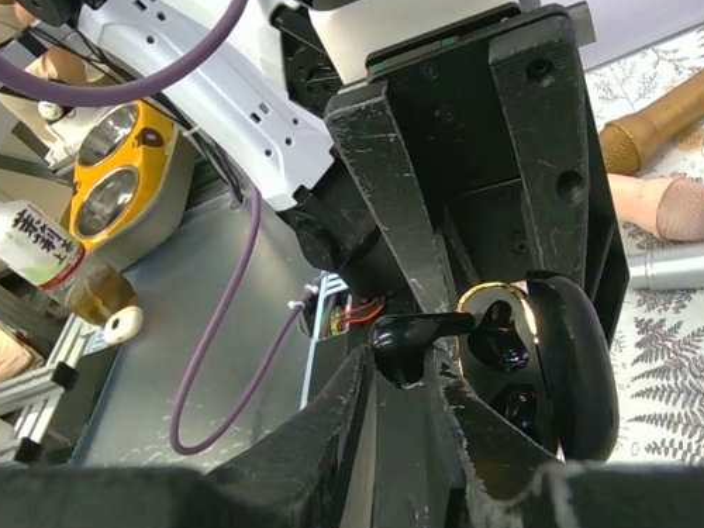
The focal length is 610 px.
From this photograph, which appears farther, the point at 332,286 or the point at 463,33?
the point at 332,286

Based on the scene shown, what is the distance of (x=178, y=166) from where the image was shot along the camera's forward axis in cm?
95.4

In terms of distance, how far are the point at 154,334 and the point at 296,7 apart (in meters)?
0.559

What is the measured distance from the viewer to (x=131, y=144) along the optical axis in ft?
3.311

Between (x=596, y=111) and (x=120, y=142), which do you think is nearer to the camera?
(x=596, y=111)

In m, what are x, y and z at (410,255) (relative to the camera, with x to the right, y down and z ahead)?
(0.019, -0.003, 0.192)

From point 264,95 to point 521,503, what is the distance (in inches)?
18.07

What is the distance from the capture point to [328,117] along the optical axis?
0.182m

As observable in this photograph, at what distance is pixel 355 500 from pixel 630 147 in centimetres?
48.9

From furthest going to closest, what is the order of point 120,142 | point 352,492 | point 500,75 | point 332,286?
point 120,142
point 332,286
point 500,75
point 352,492

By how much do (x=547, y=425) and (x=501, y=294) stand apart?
0.037m

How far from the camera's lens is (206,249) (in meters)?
0.841

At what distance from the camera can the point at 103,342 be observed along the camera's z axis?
32.10 inches

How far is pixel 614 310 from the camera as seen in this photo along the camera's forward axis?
199mm

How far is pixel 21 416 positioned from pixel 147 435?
26.6cm

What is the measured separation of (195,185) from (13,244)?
0.311 m

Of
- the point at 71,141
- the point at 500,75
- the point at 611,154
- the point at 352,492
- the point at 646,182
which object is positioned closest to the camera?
the point at 352,492

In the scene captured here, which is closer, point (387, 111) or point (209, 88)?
point (387, 111)

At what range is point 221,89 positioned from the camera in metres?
0.457

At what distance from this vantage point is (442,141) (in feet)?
0.633

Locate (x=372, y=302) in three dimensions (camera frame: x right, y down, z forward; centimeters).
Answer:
(2.0, 3.6, 57.8)

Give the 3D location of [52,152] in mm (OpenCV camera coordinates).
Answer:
(-664, -247, 1421)

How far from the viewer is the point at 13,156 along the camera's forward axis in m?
2.656
